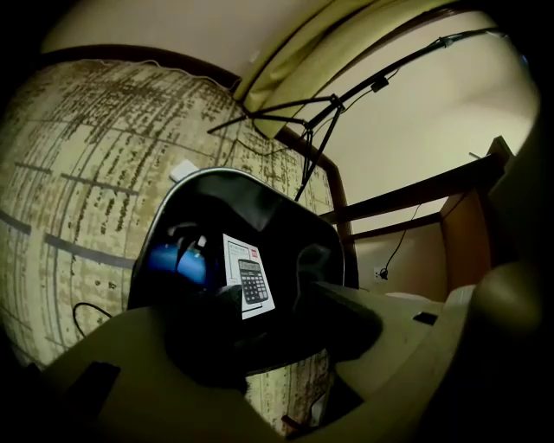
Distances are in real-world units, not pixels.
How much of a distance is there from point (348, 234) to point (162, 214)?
893 mm

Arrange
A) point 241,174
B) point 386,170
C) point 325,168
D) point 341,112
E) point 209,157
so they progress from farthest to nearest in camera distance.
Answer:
point 325,168 > point 386,170 > point 209,157 > point 341,112 > point 241,174

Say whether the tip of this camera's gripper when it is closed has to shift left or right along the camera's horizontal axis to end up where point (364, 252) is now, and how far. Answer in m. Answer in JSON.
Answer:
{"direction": "right", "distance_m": 0.526}

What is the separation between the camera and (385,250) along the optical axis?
0.575 m

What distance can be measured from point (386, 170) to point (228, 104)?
100.1 centimetres

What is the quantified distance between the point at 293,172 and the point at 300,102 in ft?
1.313

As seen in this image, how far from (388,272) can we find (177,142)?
111.7cm

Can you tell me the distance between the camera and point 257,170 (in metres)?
0.549

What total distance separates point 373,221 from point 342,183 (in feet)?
1.177

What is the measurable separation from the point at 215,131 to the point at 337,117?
18.37 inches

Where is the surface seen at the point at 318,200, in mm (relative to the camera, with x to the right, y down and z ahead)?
(281, -113, 794)

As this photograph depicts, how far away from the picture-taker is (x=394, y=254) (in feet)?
1.748

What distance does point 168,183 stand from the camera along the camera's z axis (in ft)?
1.069

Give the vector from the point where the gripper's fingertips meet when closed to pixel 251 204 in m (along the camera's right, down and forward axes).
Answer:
(-0.038, -0.071, 0.058)

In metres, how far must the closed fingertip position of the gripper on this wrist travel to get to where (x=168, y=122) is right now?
0.635

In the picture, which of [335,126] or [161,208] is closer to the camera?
[161,208]

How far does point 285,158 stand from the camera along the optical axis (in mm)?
695

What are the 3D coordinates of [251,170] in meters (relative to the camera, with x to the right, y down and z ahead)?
(-0.097, -0.205, 0.531)

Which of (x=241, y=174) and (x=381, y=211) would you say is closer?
(x=241, y=174)

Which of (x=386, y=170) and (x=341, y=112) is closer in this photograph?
(x=341, y=112)

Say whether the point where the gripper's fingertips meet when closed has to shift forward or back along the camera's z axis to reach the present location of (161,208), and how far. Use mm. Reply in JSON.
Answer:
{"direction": "back", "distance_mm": 24}

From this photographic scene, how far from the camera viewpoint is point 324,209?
80.3 cm

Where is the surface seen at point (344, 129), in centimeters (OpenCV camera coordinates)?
(43.0, -54.3, 64.9)

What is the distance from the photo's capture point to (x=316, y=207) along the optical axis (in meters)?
0.752

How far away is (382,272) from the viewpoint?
1.849 ft

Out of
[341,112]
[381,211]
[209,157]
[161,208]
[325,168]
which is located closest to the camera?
[161,208]

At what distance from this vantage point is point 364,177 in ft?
2.477
